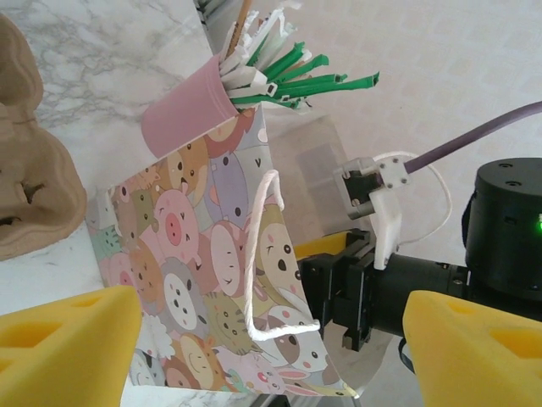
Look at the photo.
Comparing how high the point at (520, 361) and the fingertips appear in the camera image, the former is lower.
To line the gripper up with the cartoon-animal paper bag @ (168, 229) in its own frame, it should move 87mm left and 79mm down.
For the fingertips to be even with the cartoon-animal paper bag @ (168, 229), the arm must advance 154mm.
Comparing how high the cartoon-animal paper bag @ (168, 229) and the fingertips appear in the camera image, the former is higher.
